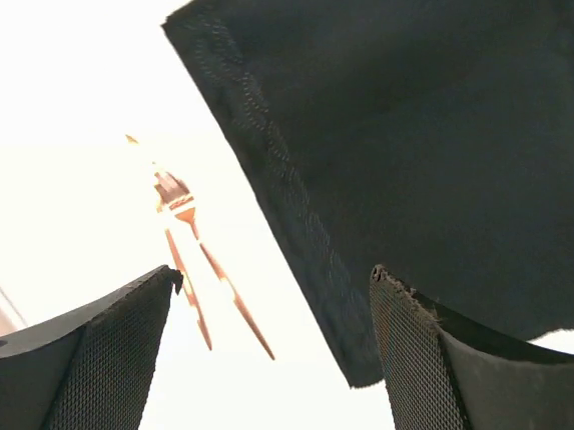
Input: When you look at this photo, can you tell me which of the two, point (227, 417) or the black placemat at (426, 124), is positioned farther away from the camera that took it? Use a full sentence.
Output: Depth comparison of point (227, 417) and the black placemat at (426, 124): the farther is point (227, 417).
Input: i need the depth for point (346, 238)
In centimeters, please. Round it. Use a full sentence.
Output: The distance between the lens and point (346, 238) is 33 centimeters.
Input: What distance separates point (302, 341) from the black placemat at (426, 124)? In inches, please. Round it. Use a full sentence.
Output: From point (302, 341) to the black placemat at (426, 124) it is 9 inches.
